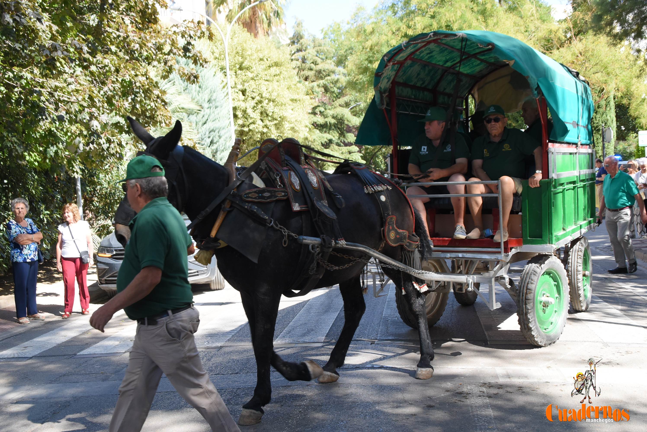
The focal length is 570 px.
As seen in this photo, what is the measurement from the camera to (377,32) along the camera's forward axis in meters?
24.2

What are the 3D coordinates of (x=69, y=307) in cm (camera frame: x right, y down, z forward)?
(-398, 143, 885)

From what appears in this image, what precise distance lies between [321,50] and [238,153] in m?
48.5

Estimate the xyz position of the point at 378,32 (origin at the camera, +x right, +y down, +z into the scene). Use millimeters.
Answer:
(2357, -7796, 24016)

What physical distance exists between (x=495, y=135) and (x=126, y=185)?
420cm

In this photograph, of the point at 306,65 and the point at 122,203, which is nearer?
the point at 122,203

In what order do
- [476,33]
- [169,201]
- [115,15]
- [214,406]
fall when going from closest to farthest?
[214,406] < [169,201] < [476,33] < [115,15]

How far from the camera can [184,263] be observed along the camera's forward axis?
3.29 metres

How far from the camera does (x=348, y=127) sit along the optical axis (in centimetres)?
5069

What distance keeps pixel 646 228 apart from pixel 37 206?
15183mm

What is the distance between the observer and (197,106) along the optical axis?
22.9m

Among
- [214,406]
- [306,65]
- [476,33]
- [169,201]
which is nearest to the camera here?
[214,406]

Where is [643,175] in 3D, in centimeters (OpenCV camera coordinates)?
(810, -103, 1433)

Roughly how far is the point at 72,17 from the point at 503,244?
8.00 meters

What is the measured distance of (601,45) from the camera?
23.0m

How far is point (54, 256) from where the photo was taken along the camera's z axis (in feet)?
46.1

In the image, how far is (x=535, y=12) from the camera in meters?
24.2

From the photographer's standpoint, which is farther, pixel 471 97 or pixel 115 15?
pixel 115 15

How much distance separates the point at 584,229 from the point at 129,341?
19.9 ft

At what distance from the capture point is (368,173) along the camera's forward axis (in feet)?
18.1

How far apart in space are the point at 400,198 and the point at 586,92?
3644mm

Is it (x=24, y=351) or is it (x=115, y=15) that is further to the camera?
(x=115, y=15)

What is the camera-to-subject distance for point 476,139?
636 cm
